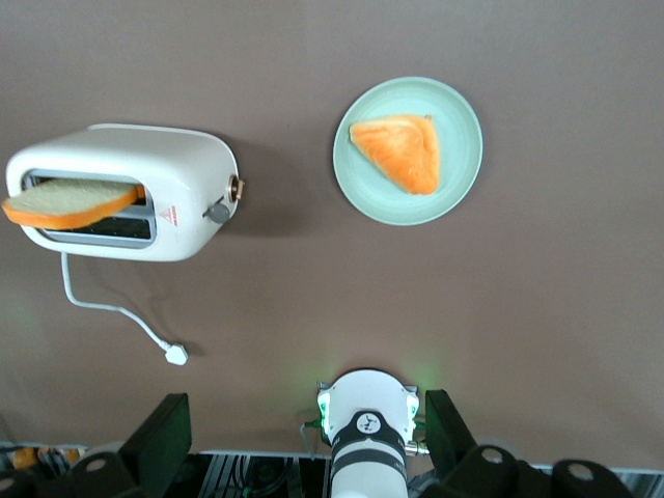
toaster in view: yes
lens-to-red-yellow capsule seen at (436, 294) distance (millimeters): no red-yellow capsule in view
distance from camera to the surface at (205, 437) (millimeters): 844
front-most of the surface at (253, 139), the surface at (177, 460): surface at (177, 460)
